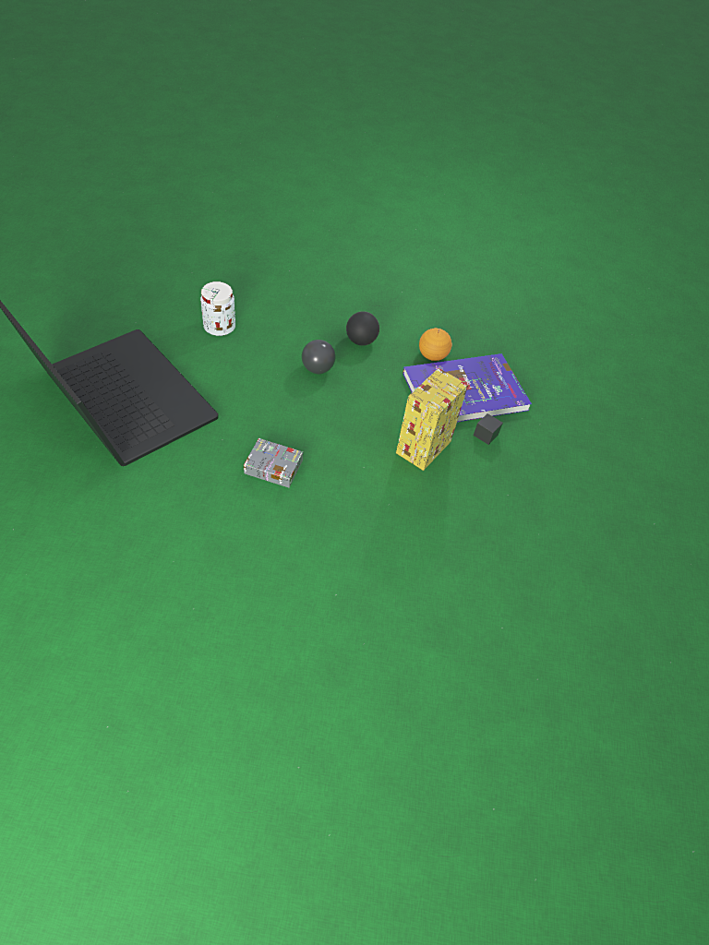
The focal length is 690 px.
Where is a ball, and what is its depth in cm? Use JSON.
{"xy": [362, 328], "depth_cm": 148.0}
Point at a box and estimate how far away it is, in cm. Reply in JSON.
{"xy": [273, 462], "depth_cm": 127.4}
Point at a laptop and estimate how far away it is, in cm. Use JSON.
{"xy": [126, 393], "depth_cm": 136.7}
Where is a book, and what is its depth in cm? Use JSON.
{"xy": [484, 383], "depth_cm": 146.7}
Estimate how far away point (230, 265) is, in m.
1.673
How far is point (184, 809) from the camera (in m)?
0.928
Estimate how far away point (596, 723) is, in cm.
105.4
